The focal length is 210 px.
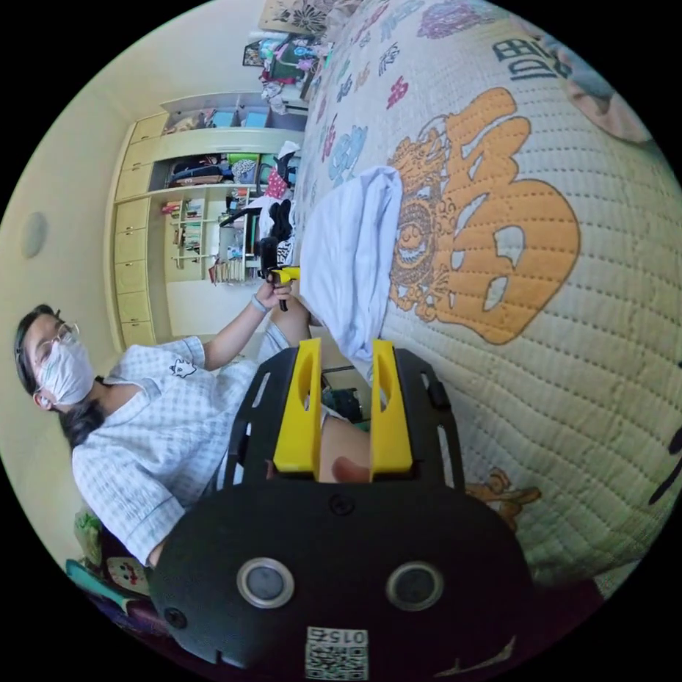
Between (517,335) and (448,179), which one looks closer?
(517,335)

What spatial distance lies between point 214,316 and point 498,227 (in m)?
3.30

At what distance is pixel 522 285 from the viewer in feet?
0.22

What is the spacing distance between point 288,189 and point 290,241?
0.72m

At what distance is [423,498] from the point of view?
4.3 centimetres

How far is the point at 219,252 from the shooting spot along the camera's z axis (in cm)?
232.6

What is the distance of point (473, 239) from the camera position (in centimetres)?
8.9

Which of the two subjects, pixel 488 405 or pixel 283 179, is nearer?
pixel 488 405

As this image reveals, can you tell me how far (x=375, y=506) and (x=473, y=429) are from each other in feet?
0.26

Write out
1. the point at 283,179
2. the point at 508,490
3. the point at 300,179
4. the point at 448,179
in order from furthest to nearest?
the point at 283,179, the point at 300,179, the point at 448,179, the point at 508,490

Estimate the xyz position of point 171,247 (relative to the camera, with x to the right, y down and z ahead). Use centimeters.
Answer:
(-235.7, -131.1, 213.4)

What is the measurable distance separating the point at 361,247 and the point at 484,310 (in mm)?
126

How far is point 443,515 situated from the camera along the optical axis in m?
0.04

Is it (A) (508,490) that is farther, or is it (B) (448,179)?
(B) (448,179)

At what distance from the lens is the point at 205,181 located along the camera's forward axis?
164.9 centimetres

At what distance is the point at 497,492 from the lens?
0.07 meters

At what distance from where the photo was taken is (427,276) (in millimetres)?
127

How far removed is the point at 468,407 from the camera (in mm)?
96

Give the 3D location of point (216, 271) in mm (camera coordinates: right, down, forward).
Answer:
(-1482, -826, 2144)

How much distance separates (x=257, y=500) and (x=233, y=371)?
432mm

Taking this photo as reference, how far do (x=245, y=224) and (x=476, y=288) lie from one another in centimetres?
261.6

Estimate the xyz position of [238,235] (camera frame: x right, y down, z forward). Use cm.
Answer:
(-126.9, -130.1, 218.5)

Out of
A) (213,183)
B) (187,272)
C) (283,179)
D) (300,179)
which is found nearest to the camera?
(300,179)
